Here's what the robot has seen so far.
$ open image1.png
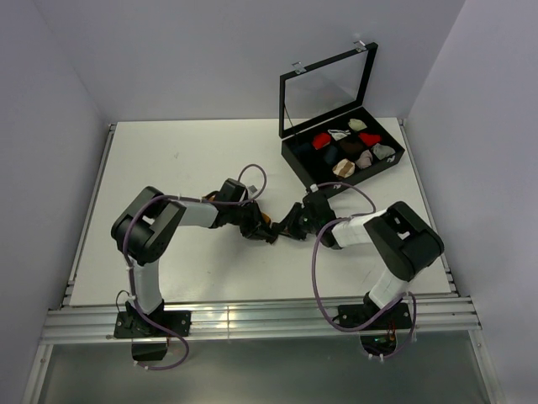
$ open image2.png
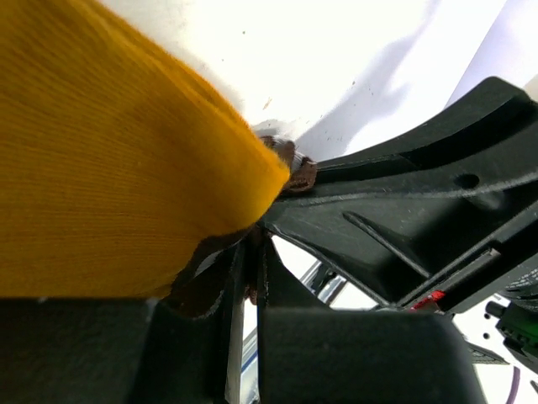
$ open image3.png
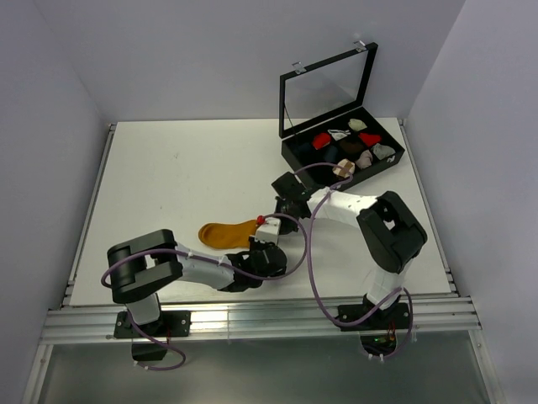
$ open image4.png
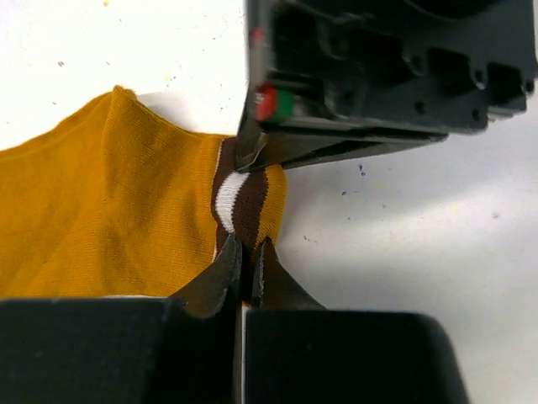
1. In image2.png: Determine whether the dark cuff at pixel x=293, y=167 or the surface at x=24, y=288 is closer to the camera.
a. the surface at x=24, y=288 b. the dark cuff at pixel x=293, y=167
a. the surface at x=24, y=288
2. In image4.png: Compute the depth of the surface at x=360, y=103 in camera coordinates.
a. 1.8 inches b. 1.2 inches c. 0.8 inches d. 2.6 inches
d. 2.6 inches
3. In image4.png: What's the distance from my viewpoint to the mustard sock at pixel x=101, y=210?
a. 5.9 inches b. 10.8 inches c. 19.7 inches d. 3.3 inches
a. 5.9 inches
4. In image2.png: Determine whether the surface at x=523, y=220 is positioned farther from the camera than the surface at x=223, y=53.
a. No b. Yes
b. Yes
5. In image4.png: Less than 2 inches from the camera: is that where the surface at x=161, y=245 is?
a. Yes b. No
b. No
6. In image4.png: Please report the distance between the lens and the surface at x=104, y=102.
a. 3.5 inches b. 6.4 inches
b. 6.4 inches
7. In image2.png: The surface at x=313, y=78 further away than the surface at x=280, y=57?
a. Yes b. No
a. Yes
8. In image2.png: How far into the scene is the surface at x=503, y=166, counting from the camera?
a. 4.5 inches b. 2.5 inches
a. 4.5 inches
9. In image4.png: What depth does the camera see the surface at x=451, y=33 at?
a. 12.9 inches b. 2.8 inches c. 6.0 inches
b. 2.8 inches
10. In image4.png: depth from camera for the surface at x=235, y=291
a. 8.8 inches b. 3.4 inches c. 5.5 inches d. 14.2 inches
b. 3.4 inches
